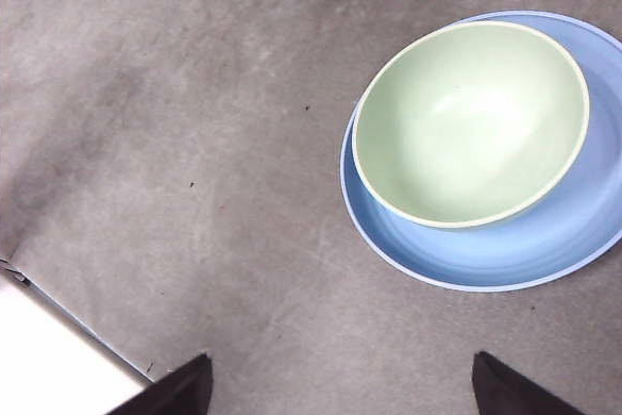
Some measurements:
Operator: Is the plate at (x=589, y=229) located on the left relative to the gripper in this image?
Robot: Nope.
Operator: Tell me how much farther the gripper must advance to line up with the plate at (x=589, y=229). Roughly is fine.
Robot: Around 17 cm.
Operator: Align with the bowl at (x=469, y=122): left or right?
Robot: Right.
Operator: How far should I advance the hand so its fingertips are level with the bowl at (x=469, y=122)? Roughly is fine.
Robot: Around 26 cm.
